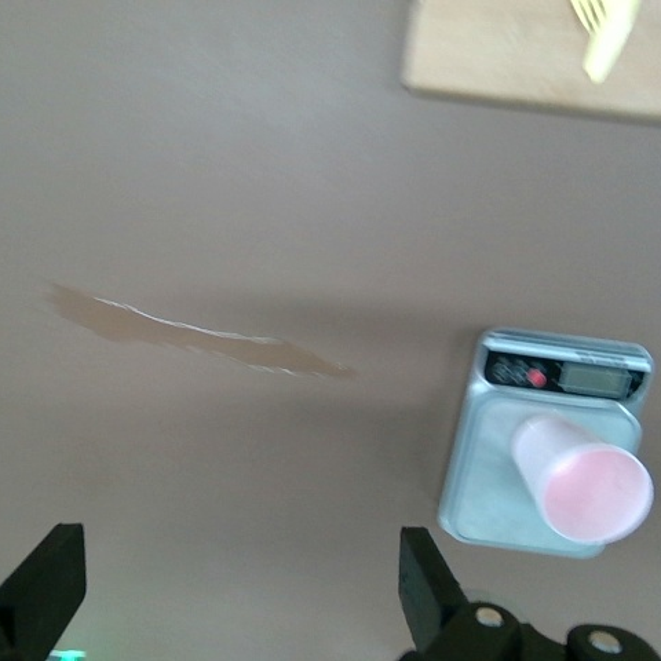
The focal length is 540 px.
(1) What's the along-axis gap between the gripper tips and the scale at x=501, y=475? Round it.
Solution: Along the tool axis, the scale at x=501, y=475 sits beyond the tool tip by 29 centimeters.
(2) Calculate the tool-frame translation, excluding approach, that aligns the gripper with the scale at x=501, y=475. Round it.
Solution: To line the gripper up with the scale at x=501, y=475 in its own frame, it should move 21 centimeters right and 9 centimeters down.
